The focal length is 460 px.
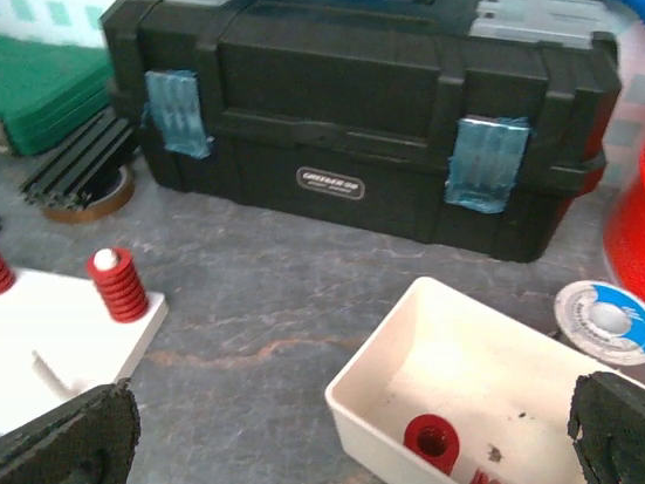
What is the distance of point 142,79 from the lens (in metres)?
0.385

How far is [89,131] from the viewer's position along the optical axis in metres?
0.514

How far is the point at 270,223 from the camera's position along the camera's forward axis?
451 mm

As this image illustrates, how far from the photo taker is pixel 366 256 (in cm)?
41.8

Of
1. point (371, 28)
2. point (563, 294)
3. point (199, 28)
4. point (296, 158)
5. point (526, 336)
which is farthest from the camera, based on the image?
point (296, 158)

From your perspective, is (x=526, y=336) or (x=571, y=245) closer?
(x=526, y=336)

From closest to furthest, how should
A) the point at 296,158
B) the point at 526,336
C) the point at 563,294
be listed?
the point at 526,336 → the point at 563,294 → the point at 296,158

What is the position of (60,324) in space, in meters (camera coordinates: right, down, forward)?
(-0.196, 0.061, 0.349)

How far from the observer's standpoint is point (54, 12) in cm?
63.2

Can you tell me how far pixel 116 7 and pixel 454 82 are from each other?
0.906 ft

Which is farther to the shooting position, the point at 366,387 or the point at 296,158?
the point at 296,158

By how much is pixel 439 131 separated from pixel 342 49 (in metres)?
0.090

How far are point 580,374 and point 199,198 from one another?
14.59 inches

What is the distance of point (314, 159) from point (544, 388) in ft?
0.791

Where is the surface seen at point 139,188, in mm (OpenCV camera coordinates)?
(-192, -56, 493)

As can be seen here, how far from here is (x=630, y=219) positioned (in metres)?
0.378

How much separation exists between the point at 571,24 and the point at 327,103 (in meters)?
0.184

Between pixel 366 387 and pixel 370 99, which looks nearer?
pixel 366 387

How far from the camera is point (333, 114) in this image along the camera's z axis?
0.357m

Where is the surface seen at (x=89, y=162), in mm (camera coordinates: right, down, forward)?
(-231, -78, 467)

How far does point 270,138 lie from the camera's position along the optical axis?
382 millimetres

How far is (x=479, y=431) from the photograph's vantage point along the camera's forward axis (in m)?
0.296

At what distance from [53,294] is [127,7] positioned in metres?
0.235
